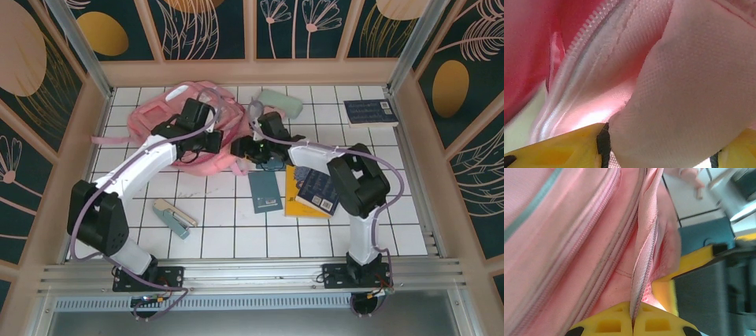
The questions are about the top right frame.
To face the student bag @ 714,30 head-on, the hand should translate 0.6 inches to the right and 1.9 inches up.
